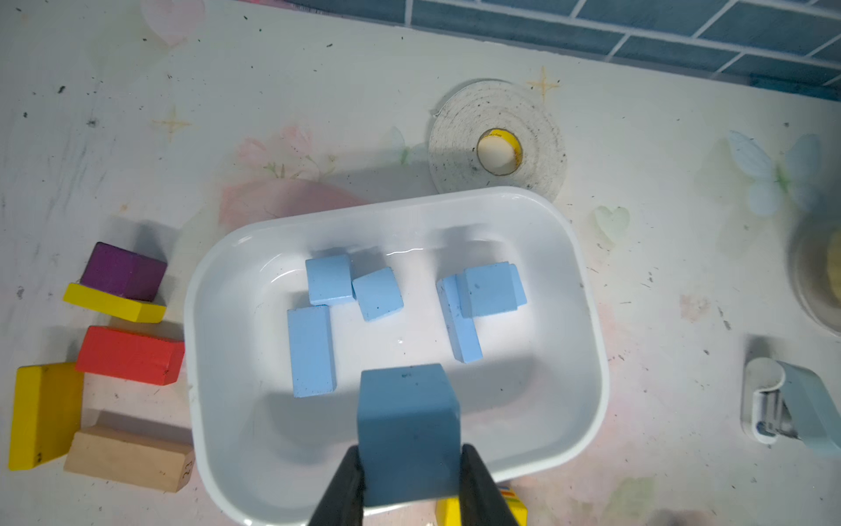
How wide does the hand have to open to take the cube at pixel [378, 296] in metres? Roughly is fine. Reply in plain English. Best guess: 0.03 metres.
